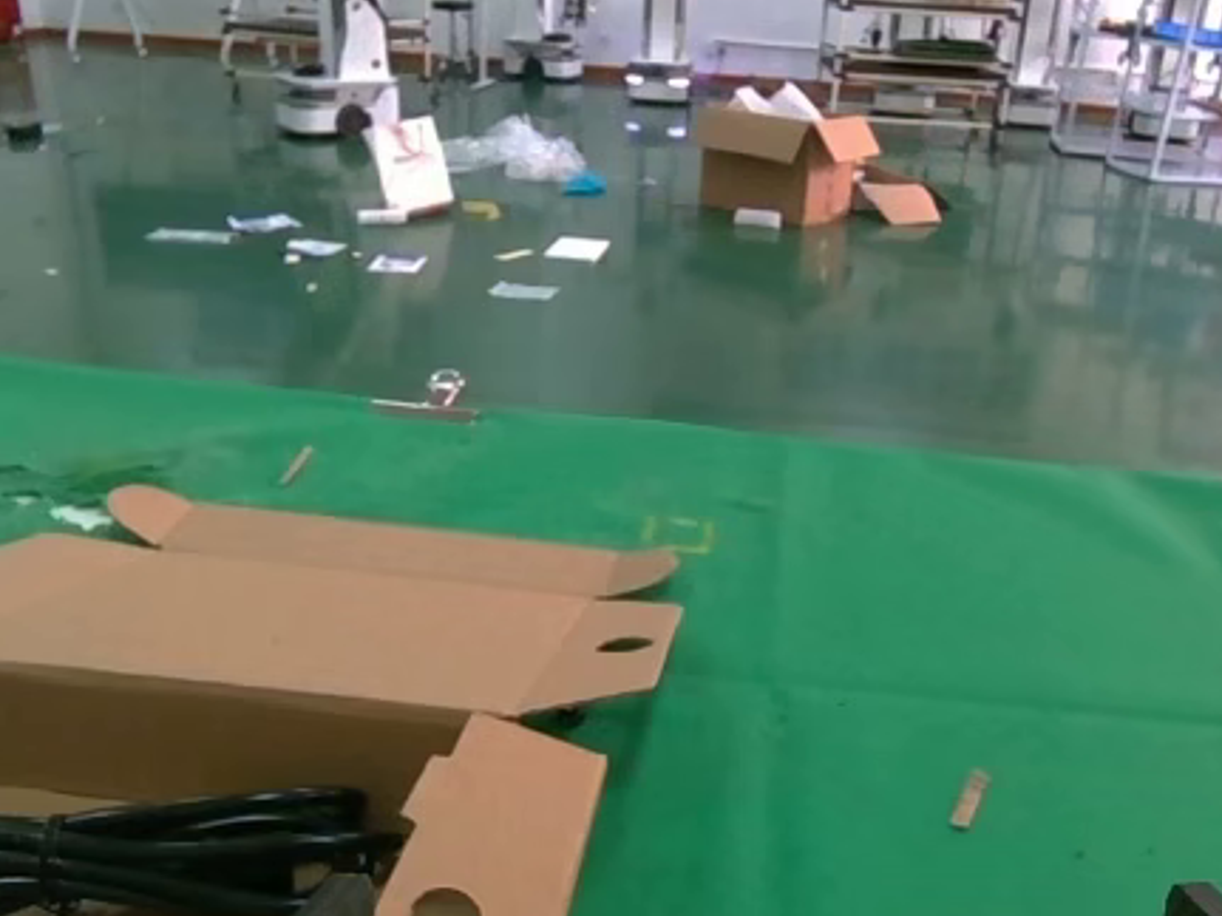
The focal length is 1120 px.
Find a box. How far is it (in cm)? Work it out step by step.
Position in the image: (789, 168)
Opposite edges: (705, 162), (852, 173)
Size in the image = √((852 − 705)² + (173 − 162)²) = 147 px
Real size ≈ 54.2 cm
Distance from the camera = focal length × real size / size in the image = 1120 × 54.2 / 147 = 413.0 cm
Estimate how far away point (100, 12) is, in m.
5.798
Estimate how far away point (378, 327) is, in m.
3.009
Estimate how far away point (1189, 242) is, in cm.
414.2
